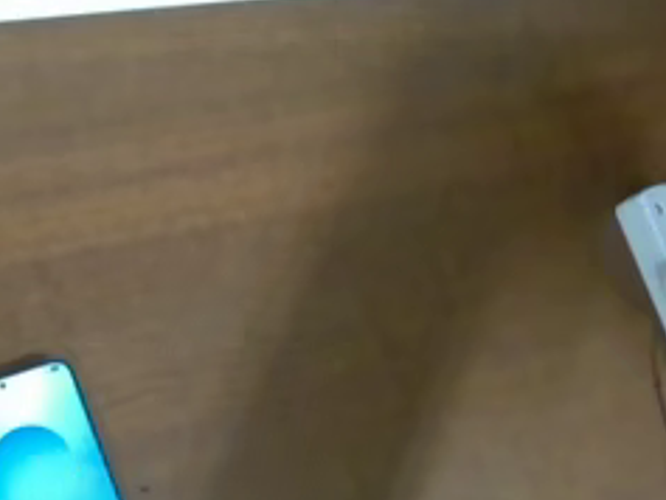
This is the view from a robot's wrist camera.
The point at 268,217 farther than the point at 71,431 by (centimetres)?
=> 11.7 cm
The point at 555,459 farther than the point at 113,245 by (centimetres)?
=> 9.4 cm
dist the point at 71,431 to the point at 113,245 (centimetres)?
=> 11.2 cm
What's the camera depth reading for the point at 186,68 (centimetres)?
=> 57.4 cm
the depth at the point at 265,242 (centimetres)?
=> 55.5 cm
the camera and the point at 375,490 more than 23 cm apart? (Y/N)
=> Y
